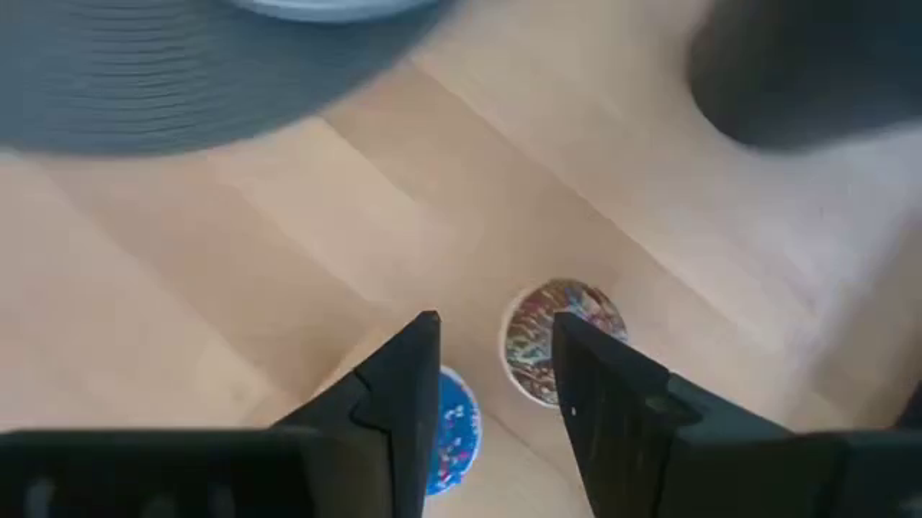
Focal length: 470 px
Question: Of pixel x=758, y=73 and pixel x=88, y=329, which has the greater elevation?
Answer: Pixel x=758, y=73.

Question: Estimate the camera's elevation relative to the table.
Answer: Approximately 18.6 centimetres.

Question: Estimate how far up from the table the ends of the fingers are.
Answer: Approximately 7.5 centimetres.

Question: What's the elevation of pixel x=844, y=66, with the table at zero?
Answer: Approximately 5.8 centimetres.

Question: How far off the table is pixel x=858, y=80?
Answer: Approximately 5.7 centimetres.

